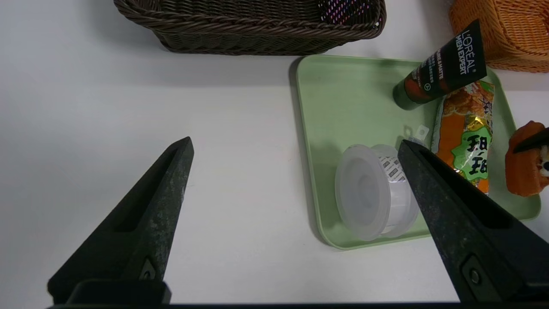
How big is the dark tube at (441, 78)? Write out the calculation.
Real size ≈ 12.7 cm
Edges: (404, 109), (482, 46)
Size in pixels = √((482 - 404)² + (109 - 46)²) = 100 px
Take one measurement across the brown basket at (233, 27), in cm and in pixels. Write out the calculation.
Real size ≈ 26.0 cm
Edges: (146, 27), (383, 27)
Size in pixels = 383 - 146 = 237 px
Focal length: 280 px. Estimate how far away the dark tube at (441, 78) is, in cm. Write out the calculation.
Distance from the camera = focal length × real size / size in pixels = 280 × 12.7 / 100 = 35.6 cm
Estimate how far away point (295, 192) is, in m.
0.349
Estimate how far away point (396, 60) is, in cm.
43.8
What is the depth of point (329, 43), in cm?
34.9
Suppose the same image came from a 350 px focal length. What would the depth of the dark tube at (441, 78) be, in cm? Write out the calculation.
Distance from the camera = focal length × real size / size in pixels = 350 × 12.7 / 100 = 44.5 cm
